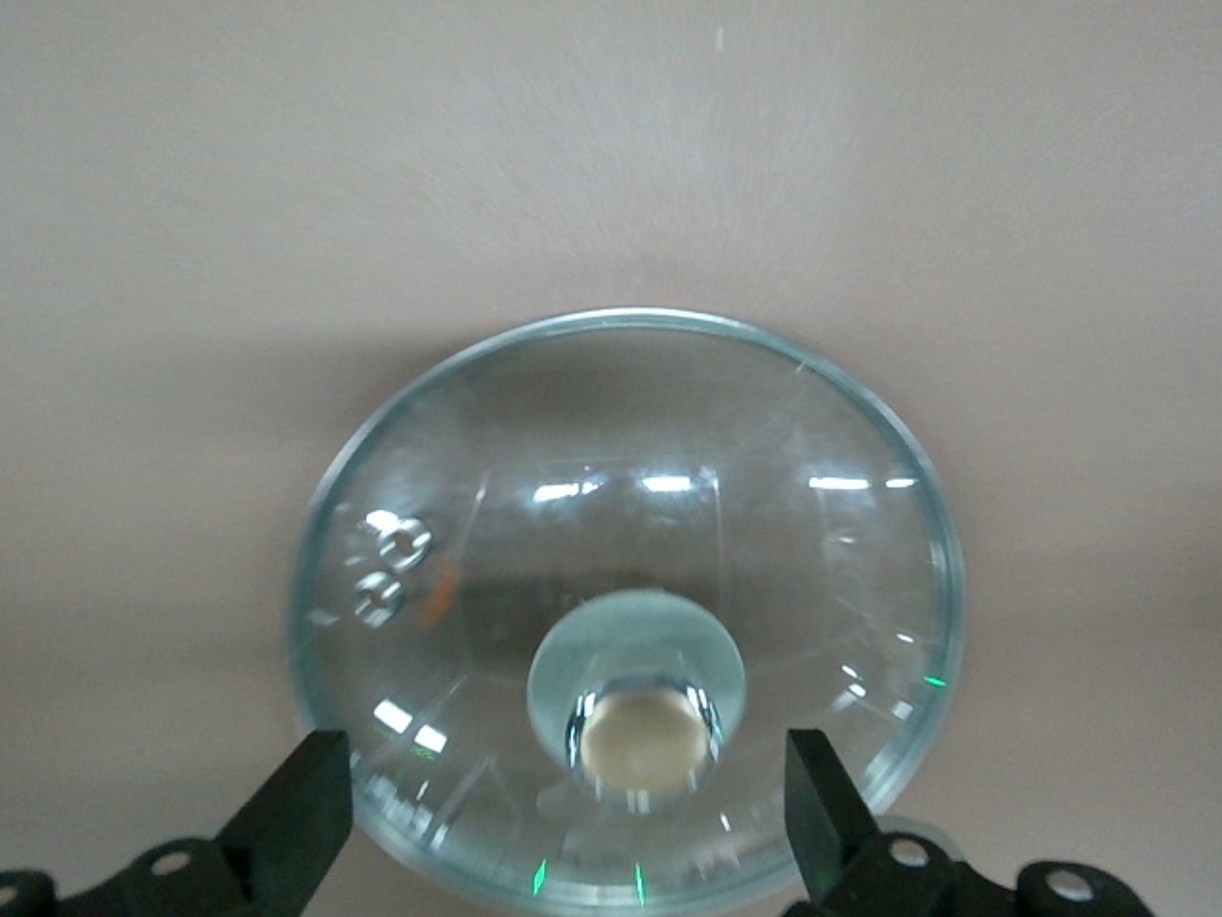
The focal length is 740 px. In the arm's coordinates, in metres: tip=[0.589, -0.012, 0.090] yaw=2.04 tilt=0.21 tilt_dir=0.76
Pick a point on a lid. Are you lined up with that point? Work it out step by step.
Lid: at (629, 595)
Spot straight below the gripper: (569, 561)
Error right in the picture: about 0.020 m
Error up in the picture: about -0.009 m
Picture right, in the arm's axes = (cos(yaw), sin(yaw)) = (cos(2.04), sin(2.04)) = (-0.452, 0.892)
Picture up, in the arm's axes = (-sin(yaw), cos(yaw)) = (-0.892, -0.452)
Move = error right * picture right + error up * picture up = 0.020 * (-0.452, 0.892) + (-0.009) * (-0.892, -0.452) = (-0.001, 0.022) m
Goal = tip + move = (0.589, -0.012) + (-0.001, 0.022) = (0.588, 0.010) m
Length of the move = sqrt((-0.001)^2 + 0.022^2) = 0.022 m
Lined up (within 0.02 m)? 0.022 >= 0.02, so no
